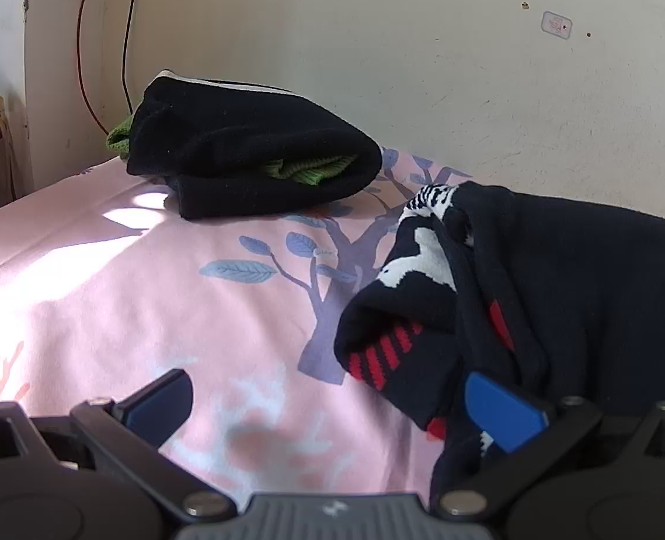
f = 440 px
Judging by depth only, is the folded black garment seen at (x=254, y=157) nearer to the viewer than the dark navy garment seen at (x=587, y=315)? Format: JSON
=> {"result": false}
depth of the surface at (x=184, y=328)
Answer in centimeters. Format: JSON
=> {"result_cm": 20.8}
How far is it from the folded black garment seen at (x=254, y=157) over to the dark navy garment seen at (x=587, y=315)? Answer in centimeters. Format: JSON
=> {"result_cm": 25.4}
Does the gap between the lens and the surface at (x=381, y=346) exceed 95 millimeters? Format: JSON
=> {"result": true}
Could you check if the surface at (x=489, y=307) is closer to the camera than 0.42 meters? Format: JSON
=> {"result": true}
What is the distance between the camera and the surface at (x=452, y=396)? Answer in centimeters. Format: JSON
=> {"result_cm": 15.4}
